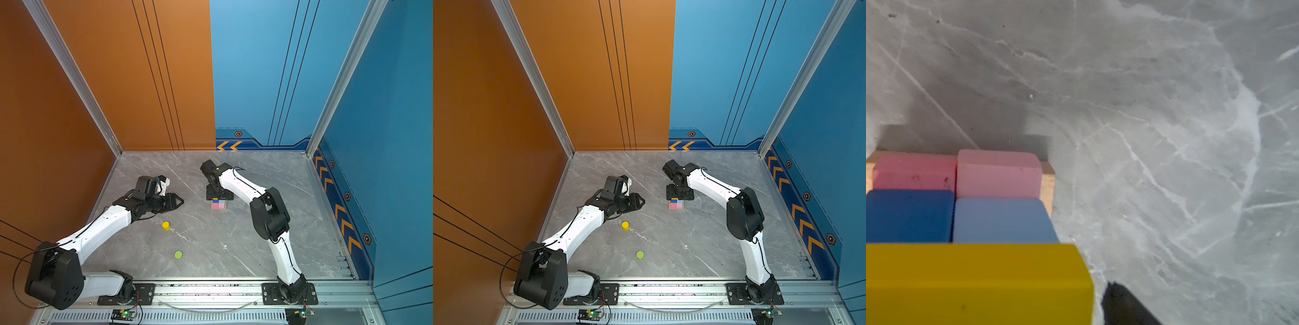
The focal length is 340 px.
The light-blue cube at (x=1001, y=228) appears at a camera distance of 0.10 metres.
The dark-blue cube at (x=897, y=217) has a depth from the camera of 0.09 metres.
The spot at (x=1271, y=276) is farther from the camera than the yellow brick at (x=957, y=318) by 0.13 metres.
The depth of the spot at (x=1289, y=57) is 0.16 metres.
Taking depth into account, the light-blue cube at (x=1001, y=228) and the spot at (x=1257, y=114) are 0.12 metres apart.
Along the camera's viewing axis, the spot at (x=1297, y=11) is 0.16 metres out.
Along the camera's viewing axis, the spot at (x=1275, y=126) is 0.17 metres out.
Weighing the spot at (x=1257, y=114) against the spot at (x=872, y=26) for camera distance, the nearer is the spot at (x=872, y=26).
